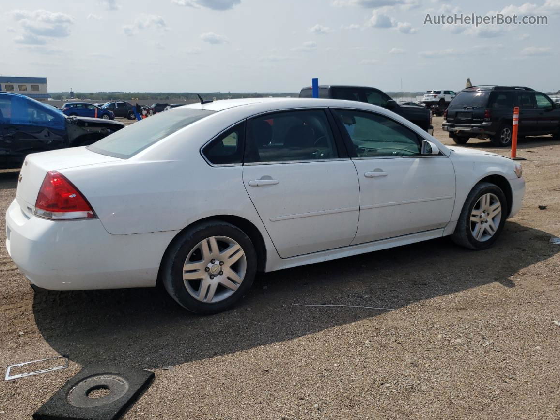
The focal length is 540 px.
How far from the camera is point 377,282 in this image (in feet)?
15.6

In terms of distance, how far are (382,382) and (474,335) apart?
963mm

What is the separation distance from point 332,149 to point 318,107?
1.30 ft

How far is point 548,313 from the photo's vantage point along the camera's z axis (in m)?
4.09

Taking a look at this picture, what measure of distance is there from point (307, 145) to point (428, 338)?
181 centimetres

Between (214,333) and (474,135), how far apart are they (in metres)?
14.5

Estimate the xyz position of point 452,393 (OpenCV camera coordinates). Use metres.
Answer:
(0.97, 1.03, 3.04)

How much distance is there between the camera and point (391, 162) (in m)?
4.87

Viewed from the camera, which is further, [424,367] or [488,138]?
[488,138]

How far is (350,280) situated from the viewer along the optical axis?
4.82m

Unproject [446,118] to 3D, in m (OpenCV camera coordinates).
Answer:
(5.25, -2.88, 17.12)

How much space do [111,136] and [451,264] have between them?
3377 mm

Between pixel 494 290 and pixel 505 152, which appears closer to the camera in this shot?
pixel 494 290

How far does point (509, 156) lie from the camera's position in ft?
45.2

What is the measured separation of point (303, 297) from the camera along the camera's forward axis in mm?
4430

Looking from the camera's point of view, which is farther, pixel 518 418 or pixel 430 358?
pixel 430 358

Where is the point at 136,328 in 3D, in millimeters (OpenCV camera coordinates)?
(-1040, 858, 3891)

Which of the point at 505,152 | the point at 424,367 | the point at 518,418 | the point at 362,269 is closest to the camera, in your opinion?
the point at 518,418

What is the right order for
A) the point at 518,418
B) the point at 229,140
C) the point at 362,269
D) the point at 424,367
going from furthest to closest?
the point at 362,269, the point at 229,140, the point at 424,367, the point at 518,418

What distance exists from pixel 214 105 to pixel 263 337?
78.6 inches

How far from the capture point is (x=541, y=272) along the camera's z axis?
5.00 m

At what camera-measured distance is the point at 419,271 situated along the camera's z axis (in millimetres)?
5044

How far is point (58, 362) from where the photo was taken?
11.1ft
